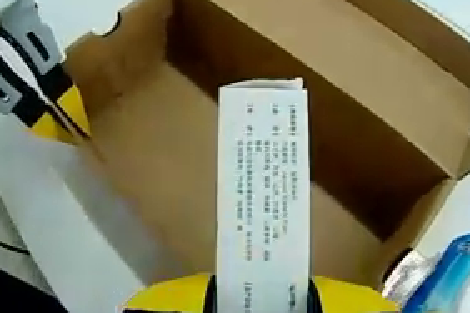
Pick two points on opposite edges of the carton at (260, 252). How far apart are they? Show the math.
Actual size ≈ 2.7 cm
Edge pixels: (216, 252), (310, 253)
Size in pixels = √((310 - 216)² + (253 - 252)²) = 94 px
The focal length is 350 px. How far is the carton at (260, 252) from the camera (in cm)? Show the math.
Depth = focal length · actual size / size in pixels = 350 · 2.7 / 94 = 10.1 cm
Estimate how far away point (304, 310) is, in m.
0.093
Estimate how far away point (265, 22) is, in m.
0.281
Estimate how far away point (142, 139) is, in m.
0.318
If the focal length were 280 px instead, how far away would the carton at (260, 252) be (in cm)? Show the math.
Depth = focal length · actual size / size in pixels = 280 · 2.7 / 94 = 8.0 cm
